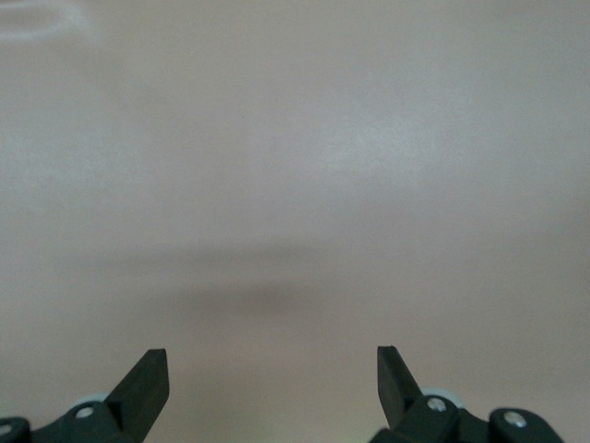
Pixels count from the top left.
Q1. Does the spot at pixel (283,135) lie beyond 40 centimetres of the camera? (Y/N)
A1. Y

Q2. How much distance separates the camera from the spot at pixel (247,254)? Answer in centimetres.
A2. 67.0 centimetres

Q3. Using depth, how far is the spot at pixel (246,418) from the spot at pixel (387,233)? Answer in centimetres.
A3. 45.7 centimetres

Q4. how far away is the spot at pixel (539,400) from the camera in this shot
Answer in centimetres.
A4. 65.5 centimetres

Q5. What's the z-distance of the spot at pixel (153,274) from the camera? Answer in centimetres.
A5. 68.8 centimetres

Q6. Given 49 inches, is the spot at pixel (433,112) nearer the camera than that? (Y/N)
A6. Y

